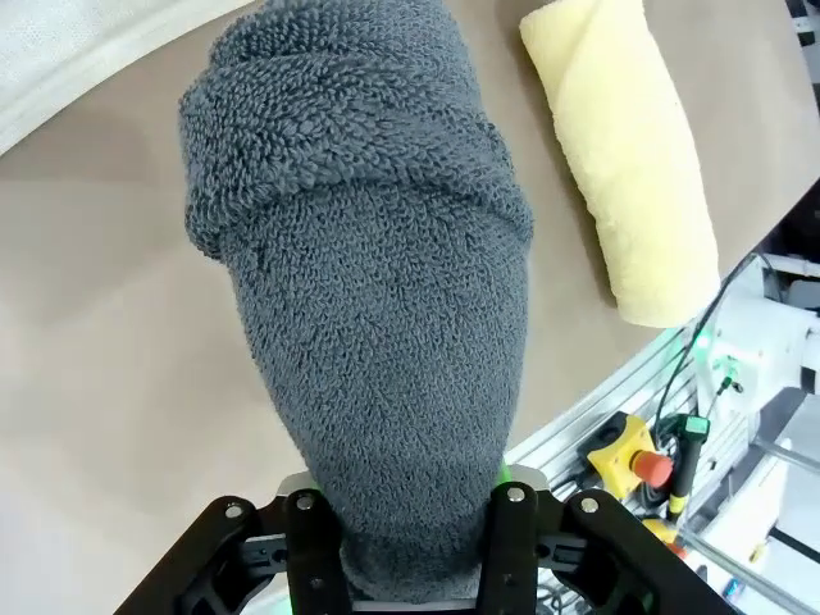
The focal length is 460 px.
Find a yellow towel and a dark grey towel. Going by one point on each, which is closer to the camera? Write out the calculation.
Yellow towel: pixel (622, 127), depth ≈ 22.3 cm
Dark grey towel: pixel (354, 195), depth ≈ 7.8 cm
Compare the depths: 7.8 < 22.3
Closer: dark grey towel
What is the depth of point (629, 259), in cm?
26.5
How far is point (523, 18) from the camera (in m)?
0.233
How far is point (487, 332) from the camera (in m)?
0.090
